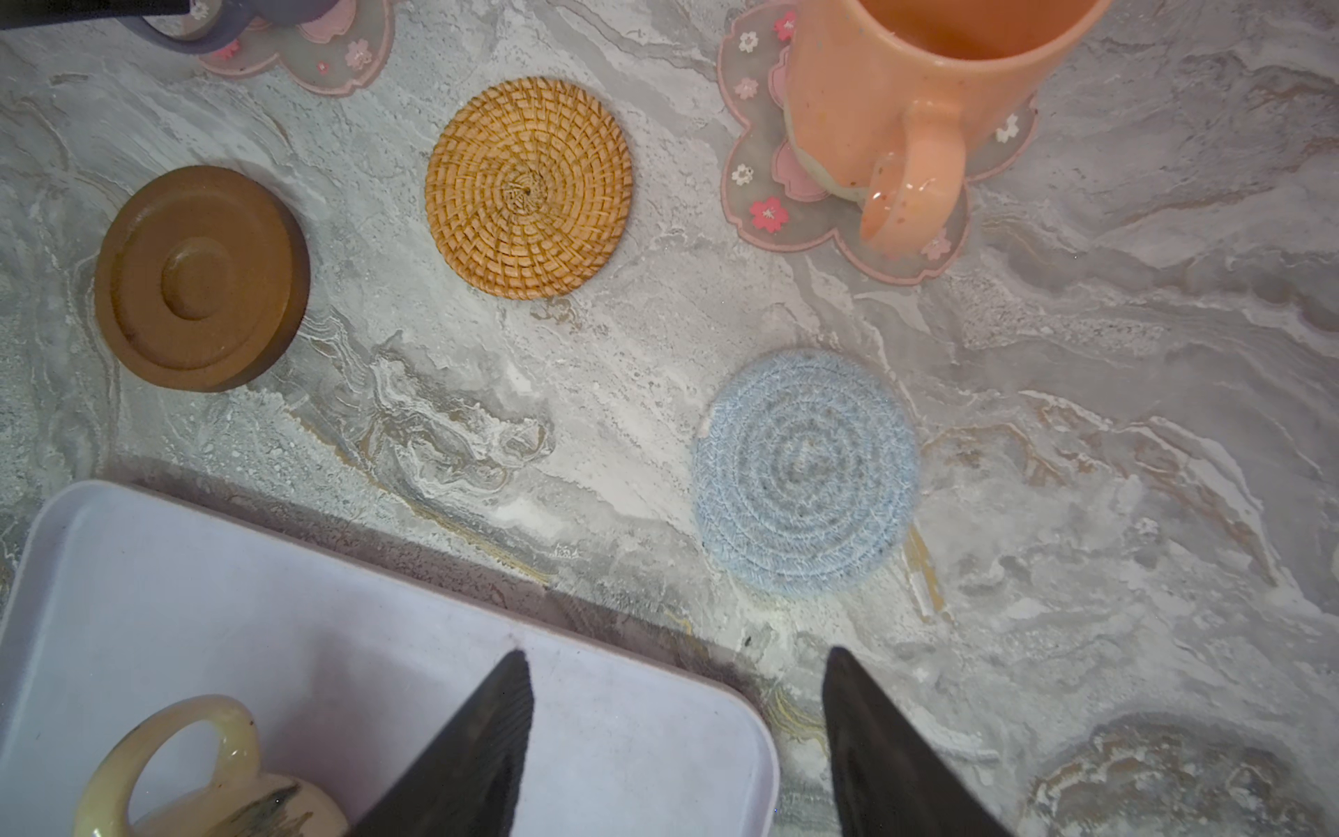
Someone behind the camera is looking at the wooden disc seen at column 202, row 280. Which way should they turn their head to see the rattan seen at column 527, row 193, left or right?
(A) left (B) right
(B) right
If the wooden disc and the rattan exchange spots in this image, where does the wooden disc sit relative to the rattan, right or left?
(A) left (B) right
(B) right
